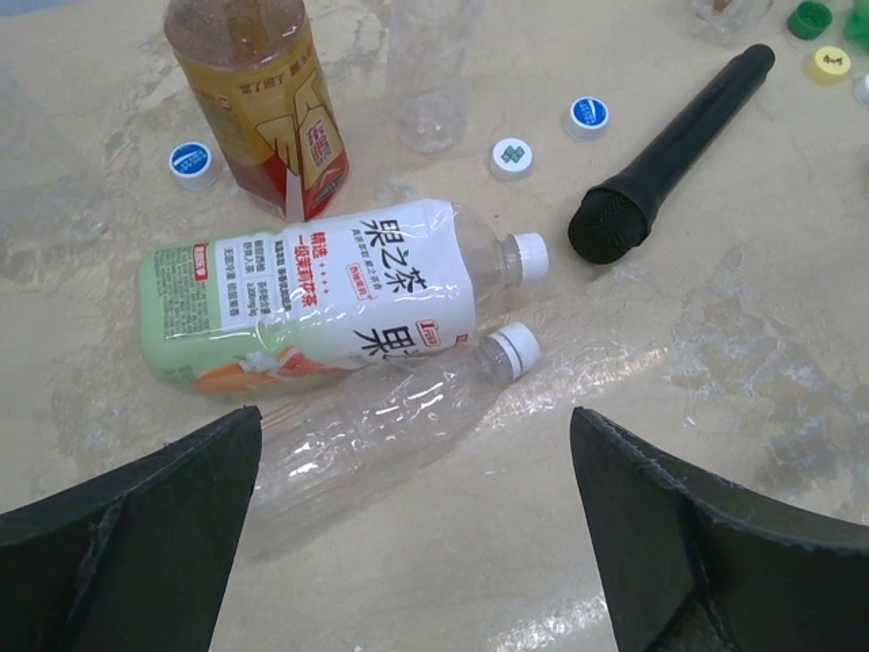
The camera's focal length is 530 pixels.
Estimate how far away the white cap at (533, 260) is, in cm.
30.6
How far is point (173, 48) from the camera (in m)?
0.24
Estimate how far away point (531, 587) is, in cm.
30.2
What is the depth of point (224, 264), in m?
0.27
